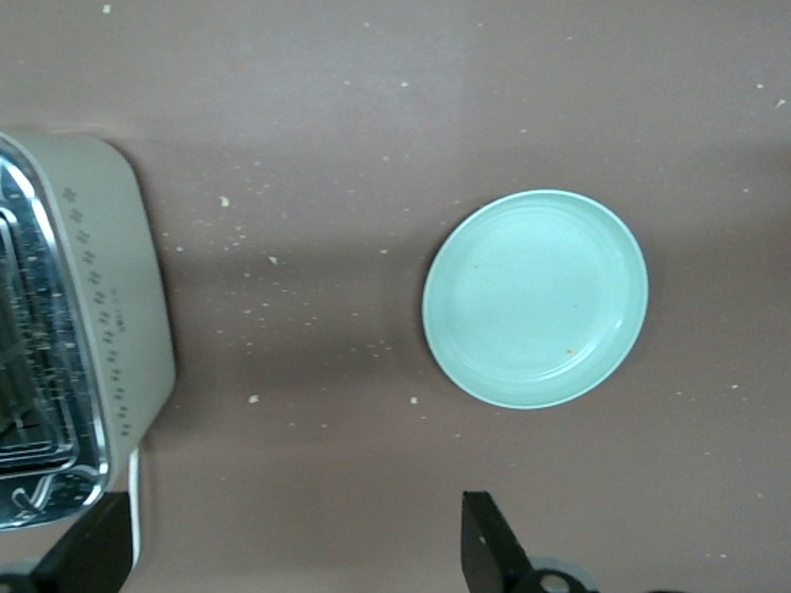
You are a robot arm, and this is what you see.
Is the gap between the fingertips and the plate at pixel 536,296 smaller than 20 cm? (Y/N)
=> N
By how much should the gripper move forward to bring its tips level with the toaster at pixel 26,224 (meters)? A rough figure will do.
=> 0.15 m or so.
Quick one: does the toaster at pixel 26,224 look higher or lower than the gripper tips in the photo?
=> The toaster at pixel 26,224 is higher in the photo.
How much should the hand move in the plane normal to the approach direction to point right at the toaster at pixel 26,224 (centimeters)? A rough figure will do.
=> You'd move 16 cm to the left and 9 cm up.
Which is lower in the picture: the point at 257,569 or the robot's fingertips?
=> In the picture, the point at 257,569 appears lower than the robot's fingertips.
